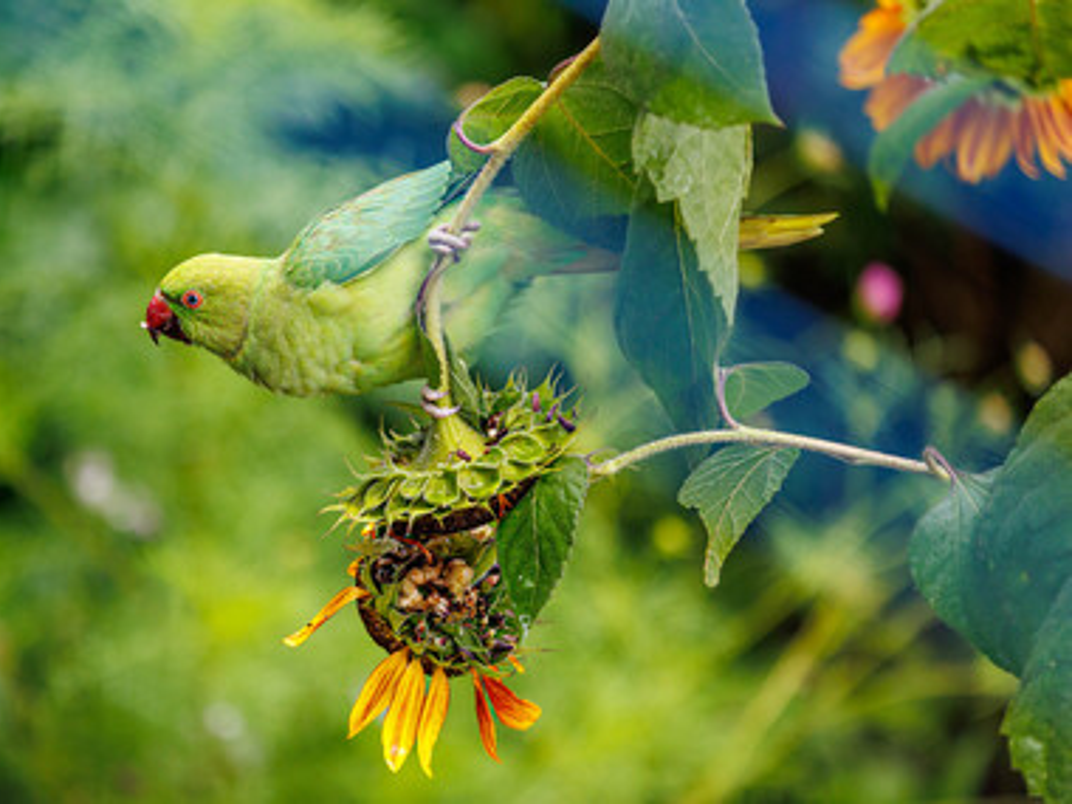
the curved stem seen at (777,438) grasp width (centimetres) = 0.6
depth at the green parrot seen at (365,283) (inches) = 36.9
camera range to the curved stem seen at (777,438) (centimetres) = 92.3
